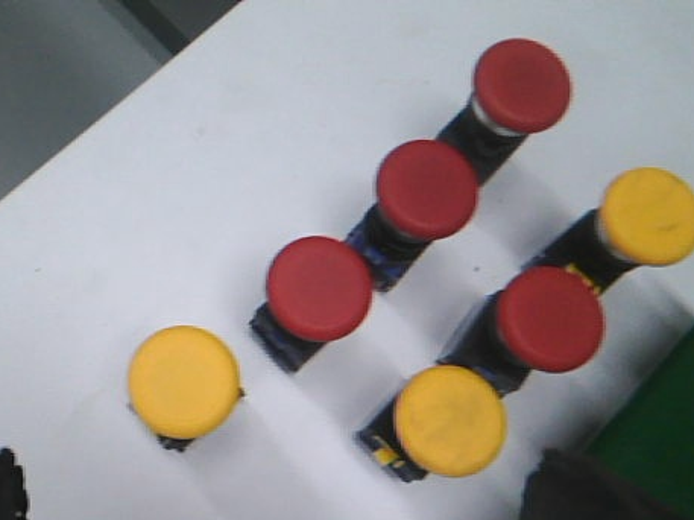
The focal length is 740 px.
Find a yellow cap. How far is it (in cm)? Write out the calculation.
Position in the image: (184, 379)
Opposite edges: (183, 326), (183, 438)
Size in the image = 438 - 326 = 112 px
True size ≈ 3.8 cm
Depth = focal length · true size / size in the image = 740 · 3.8 / 112 = 25.1 cm
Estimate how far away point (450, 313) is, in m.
0.340
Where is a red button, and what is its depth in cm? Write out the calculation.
Position in the image: (319, 282)
Opposite edges: (318, 236), (318, 341)
Size in the image = 341 - 236 = 105 px
True size ≈ 3.7 cm
Depth = focal length · true size / size in the image = 740 · 3.7 / 105 = 26.1 cm
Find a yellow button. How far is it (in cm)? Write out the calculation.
Position in the image: (448, 417)
Opposite edges: (410, 381), (490, 461)
Size in the image = √((490 - 410)² + (461 - 381)²) = 113 px
True size ≈ 3.8 cm
Depth = focal length · true size / size in the image = 740 · 3.8 / 113 = 24.9 cm
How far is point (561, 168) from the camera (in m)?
0.359
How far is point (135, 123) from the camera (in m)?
0.346
